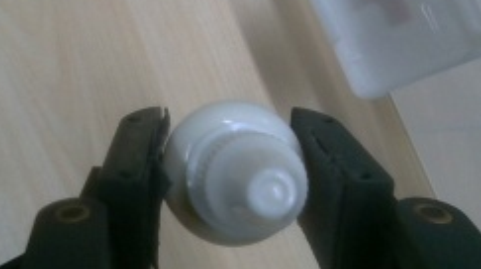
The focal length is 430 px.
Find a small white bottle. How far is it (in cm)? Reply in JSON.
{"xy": [240, 182], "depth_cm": 7.4}
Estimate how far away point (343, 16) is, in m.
0.16
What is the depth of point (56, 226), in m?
0.07
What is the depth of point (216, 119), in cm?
8.7
